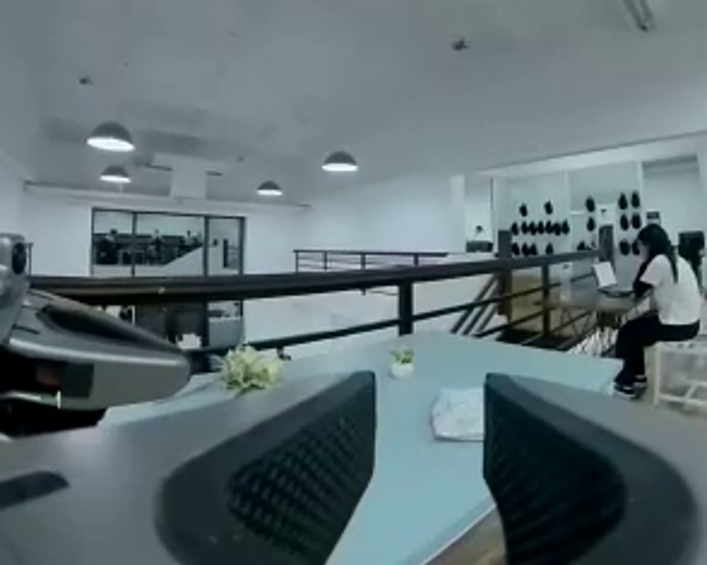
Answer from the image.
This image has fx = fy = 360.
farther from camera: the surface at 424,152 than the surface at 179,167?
no
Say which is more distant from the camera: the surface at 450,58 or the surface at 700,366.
The surface at 450,58 is deeper.
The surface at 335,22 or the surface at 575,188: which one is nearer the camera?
Should be the surface at 335,22.
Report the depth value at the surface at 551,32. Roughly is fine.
Close to 3.0 meters.
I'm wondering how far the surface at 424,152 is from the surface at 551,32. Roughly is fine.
2.5 meters or so.
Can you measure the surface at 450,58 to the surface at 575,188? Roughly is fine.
They're about 2.9 meters apart.
